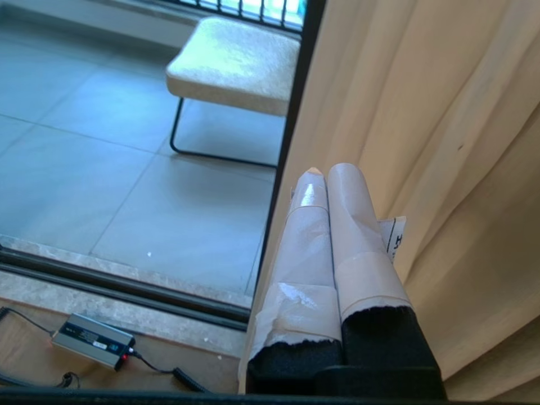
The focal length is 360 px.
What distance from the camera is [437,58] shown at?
0.258 meters

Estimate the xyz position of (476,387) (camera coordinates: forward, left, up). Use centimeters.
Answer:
(38.5, -23.1, -20.8)

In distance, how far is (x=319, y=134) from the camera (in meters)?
0.380

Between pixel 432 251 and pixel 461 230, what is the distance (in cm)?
3.9

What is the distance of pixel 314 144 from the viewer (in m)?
0.395

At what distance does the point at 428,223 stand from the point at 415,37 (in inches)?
5.85

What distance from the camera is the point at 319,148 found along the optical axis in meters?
0.382

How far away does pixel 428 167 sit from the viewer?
0.283 meters

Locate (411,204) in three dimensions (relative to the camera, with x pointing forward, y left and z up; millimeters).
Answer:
(314, -127, -2)

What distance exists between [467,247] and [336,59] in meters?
0.209

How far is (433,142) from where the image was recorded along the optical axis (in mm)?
286

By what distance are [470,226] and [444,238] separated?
29mm

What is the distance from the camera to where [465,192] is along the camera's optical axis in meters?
0.284

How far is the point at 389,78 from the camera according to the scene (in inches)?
11.16

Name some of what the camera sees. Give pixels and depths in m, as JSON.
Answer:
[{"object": "curtains", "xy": [498, 169], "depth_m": 0.270}]
